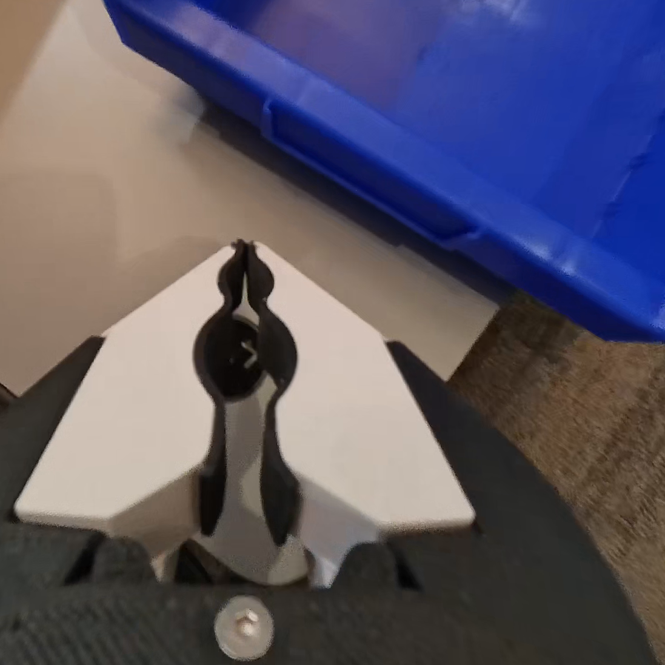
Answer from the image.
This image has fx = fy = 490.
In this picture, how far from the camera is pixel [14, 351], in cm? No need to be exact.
18 cm.
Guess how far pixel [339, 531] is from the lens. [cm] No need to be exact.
7 cm.
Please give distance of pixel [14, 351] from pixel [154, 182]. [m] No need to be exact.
0.09 m.
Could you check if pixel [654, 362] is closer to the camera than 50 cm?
No.
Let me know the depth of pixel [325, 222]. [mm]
203 mm.
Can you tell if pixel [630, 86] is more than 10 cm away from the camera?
Yes.
